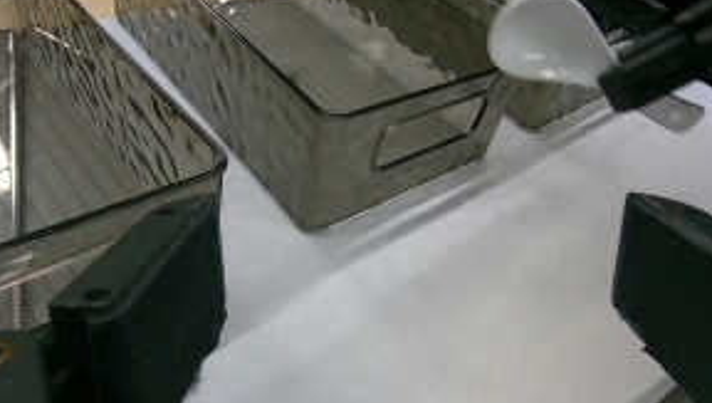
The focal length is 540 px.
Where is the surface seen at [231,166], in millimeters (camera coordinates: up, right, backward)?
(20, -71, -309)

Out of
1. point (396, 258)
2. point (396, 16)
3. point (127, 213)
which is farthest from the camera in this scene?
point (396, 16)

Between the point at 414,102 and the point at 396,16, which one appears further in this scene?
the point at 396,16

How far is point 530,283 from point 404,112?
4.52 inches

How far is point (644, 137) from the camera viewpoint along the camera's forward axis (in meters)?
0.420

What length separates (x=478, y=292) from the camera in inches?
10.79

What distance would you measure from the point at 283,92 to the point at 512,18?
4.36 inches

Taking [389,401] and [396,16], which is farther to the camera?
[396,16]

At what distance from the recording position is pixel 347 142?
24.6cm

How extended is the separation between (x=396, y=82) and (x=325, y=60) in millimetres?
58

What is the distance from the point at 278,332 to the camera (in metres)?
0.239

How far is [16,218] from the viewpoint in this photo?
0.253m

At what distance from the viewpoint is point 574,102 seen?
0.412 m

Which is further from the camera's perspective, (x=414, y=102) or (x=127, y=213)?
(x=414, y=102)

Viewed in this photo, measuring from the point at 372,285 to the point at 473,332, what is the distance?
0.054 meters

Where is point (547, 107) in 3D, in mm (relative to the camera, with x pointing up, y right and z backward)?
(68, 139, -381)

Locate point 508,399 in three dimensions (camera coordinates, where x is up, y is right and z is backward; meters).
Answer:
(-0.086, 0.067, -0.234)

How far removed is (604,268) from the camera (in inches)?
11.93

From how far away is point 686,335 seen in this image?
0.249 feet

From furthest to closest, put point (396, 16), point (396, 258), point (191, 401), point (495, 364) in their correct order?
1. point (396, 16)
2. point (396, 258)
3. point (495, 364)
4. point (191, 401)

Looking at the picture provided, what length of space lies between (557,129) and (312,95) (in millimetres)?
187

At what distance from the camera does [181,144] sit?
0.731 feet

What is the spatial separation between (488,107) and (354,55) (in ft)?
0.490
